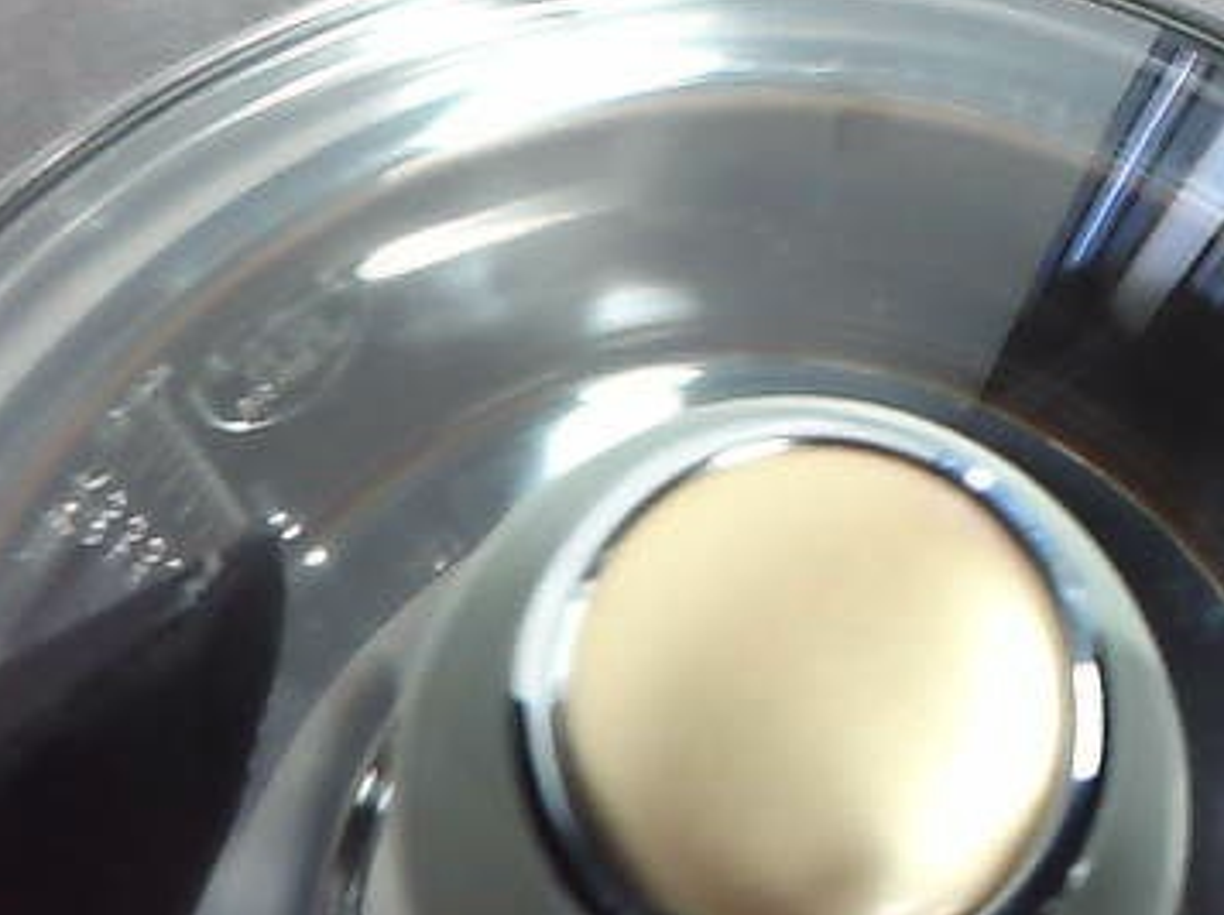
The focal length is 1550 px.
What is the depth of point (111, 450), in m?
0.204
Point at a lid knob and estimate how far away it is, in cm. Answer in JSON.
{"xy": [814, 704], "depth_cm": 11.9}
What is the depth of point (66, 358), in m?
0.199
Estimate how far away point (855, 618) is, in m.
0.123
